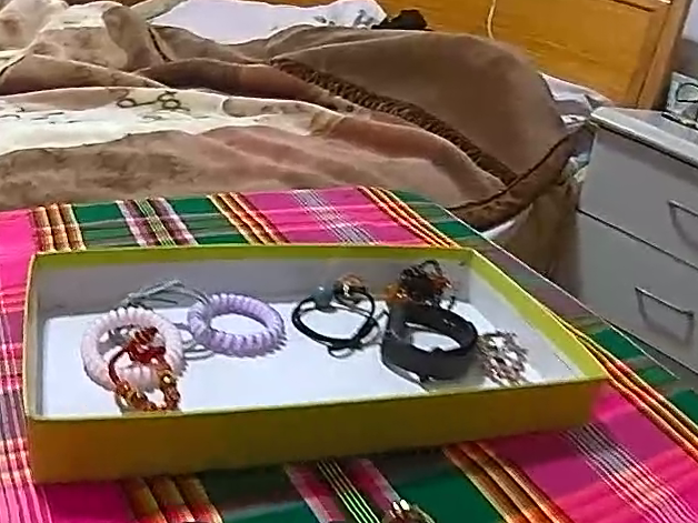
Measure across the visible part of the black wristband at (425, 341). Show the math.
True span ≈ 5.0 cm
Endpoints: (384, 332), (474, 353)
Span in pixels = √((474 - 384)² + (353 - 332)²) = 92 px
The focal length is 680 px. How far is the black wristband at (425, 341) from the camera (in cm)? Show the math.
Distance from the camera = focal length × true span / span in pixels = 680 × 5.0 / 92 = 37.0 cm
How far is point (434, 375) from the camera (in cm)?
35.0
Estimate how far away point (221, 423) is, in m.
0.266
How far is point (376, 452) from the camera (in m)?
0.303
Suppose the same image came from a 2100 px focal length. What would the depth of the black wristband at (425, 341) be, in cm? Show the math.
Distance from the camera = focal length × true span / span in pixels = 2100 × 5.0 / 92 = 114.1 cm
